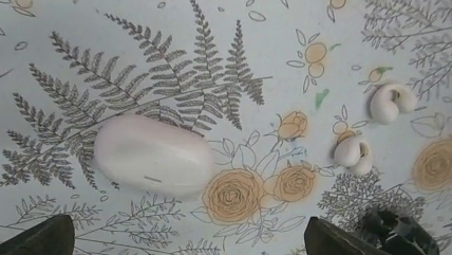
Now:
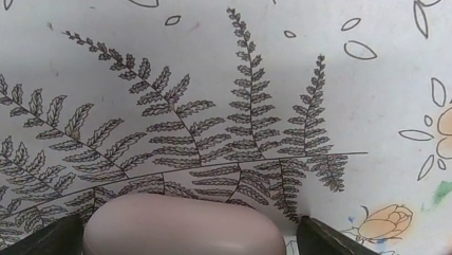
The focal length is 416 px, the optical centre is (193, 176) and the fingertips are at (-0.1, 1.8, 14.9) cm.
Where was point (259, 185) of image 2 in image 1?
[215, 104]
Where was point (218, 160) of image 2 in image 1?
[190, 88]
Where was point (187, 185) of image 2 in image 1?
[173, 107]
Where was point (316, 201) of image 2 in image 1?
[250, 112]
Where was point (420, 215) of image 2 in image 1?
[311, 118]
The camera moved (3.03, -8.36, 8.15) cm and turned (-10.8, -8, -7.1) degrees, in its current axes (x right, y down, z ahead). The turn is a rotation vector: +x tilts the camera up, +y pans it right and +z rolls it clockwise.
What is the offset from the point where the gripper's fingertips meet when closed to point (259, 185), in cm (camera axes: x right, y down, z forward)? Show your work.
Same point in image 1: (215, 104)
Lens distortion: small
Without the rotation = (215, 104) rotated by (10.8, 8, 7.1) degrees = (291, 25)
Parallax in y = 25 − 185 = -160 px
Pixels from centre = 25 − 176 = -151 px
Depth = (focal length × move down − pixels from centre × move ahead) / parallax = (416 × (-8.36) − (-151) × 8.15) / (-160) = (-3477.76 − (-1230.65)) / (-160) = -2247.11 / (-160) = 14.0 cm
Right of the camera = (x − centre x) × depth / focal length = (259 − 193) × 14.0 / 416 = 2.2 cm
Down from the camera = (y − centre y) × depth / focal length = (185 − 176) × 14.0 / 416 = 0.3 cm
From the fingertips = (right, down, depth) − fingertips = (2.2, 0.3, 14.0) − (-0.1, 1.8, 14.9) = (2.3, -1.5, -0.9) cm
Between the fingers? maybe
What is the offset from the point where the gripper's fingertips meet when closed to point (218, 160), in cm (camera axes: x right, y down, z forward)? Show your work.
Same point in image 1: (190, 88)
Lens distortion: small
Without the rotation = (190, 88) rotated by (10.8, 8, 7.1) degrees = (267, 4)
Parallax in y = 4 − 160 = -156 px
Pixels from centre = 4 − 176 = -172 px
Depth = (focal length × move down − pixels from centre × move ahead) / parallax = (416 × (-8.36) − (-172) × 8.15) / (-156) = (-3477.76 − (-1401.8)) / (-156) = -2075.96 / (-156) = 13.3 cm
Right of the camera = (x − centre x) × depth / focal length = (218 − 193) × 13.3 / 416 = 0.8 cm
Down from the camera = (y − centre y) × depth / focal length = (160 − 176) × 13.3 / 416 = -0.5 cm
From the fingertips = (right, down, depth) − fingertips = (0.8, -0.5, 13.3) − (-0.1, 1.8, 14.9) = (0.9, -2.3, -1.6) cm
Between the fingers? no
